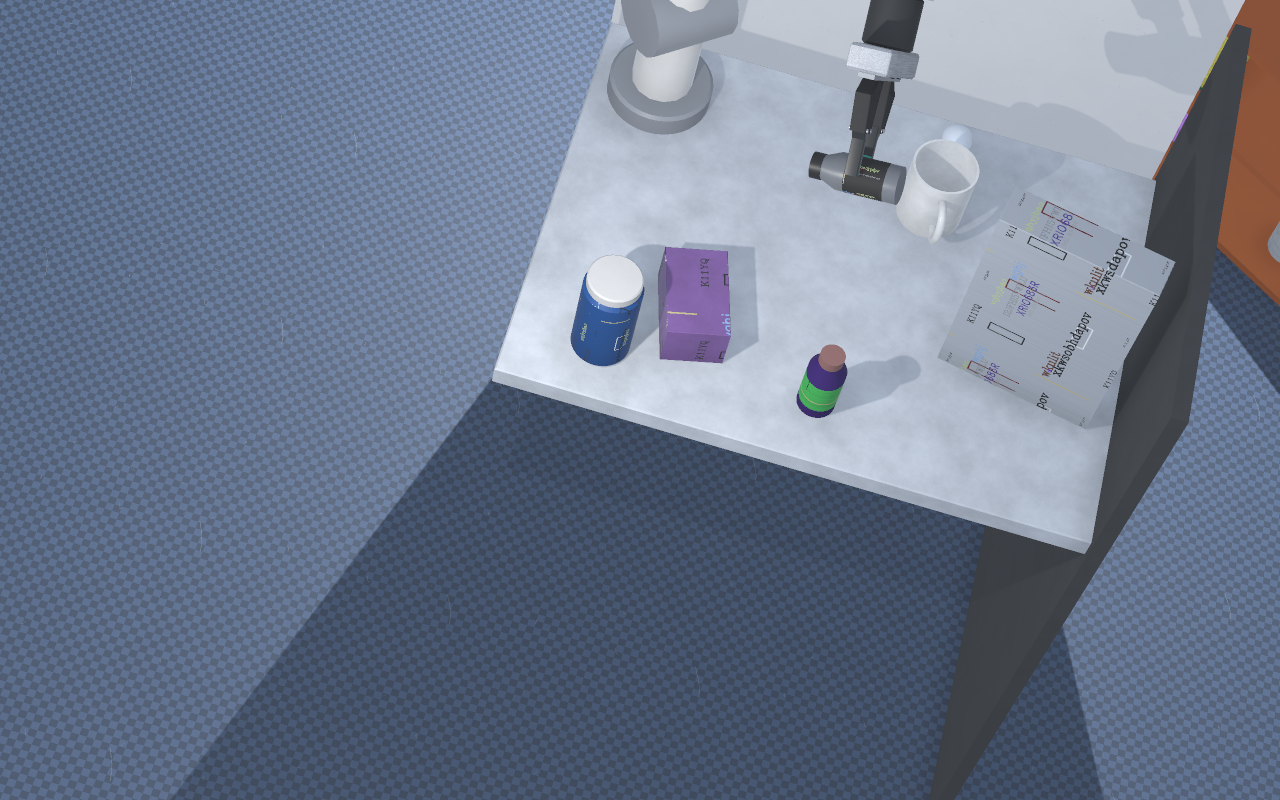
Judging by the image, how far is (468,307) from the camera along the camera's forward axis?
418.5cm

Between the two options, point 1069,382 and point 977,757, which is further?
point 977,757

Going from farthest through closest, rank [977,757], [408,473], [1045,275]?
[408,473]
[977,757]
[1045,275]

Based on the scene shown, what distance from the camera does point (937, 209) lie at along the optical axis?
3.283m

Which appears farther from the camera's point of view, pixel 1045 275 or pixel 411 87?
pixel 411 87

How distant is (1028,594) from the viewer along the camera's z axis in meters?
3.493

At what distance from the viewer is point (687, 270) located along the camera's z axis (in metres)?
3.181

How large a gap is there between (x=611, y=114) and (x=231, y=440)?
0.956m

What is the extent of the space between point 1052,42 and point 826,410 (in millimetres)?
629

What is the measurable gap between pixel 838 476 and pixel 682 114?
518 mm

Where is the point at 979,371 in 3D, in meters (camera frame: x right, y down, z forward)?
(0.411, -0.035, 3.225)

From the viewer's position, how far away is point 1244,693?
4024mm

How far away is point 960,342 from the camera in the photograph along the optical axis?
125.92 inches

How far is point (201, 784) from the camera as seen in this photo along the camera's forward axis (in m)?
3.708

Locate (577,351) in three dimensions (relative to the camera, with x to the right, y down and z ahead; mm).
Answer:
(-74, -58, 3157)

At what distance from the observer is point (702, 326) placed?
3142mm

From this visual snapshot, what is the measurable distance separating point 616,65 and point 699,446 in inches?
35.70
